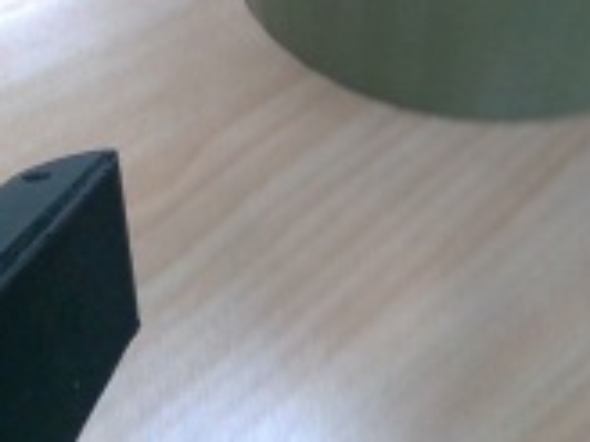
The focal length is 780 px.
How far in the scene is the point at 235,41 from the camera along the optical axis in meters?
0.246

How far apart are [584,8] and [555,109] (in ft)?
0.122

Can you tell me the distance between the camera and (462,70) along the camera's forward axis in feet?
0.681

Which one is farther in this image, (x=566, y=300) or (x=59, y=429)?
(x=566, y=300)

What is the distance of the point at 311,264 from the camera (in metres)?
0.198

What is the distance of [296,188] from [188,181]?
29mm

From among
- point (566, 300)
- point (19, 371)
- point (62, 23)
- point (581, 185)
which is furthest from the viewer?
point (62, 23)

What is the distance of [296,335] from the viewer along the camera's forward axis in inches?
7.35

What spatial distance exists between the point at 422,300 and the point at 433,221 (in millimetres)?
24

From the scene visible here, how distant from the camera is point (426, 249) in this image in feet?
0.652

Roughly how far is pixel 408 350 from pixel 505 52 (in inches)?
3.23

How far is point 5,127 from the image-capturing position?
0.747 feet

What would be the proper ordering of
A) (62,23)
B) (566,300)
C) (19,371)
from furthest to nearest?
(62,23) > (566,300) > (19,371)

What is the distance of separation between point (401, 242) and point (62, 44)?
0.123 meters

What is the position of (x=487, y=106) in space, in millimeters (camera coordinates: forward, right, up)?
(217, 55, 33)

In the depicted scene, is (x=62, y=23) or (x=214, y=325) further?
(x=62, y=23)

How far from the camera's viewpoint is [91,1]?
0.258m

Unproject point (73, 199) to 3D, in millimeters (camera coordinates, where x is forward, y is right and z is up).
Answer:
(92, -25, 2)

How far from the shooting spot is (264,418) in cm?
17.5

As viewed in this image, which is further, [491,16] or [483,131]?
[483,131]

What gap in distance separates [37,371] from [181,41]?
179 mm

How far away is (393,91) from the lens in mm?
223

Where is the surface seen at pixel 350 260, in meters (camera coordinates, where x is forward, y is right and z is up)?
(0.198, 0.015, -0.010)
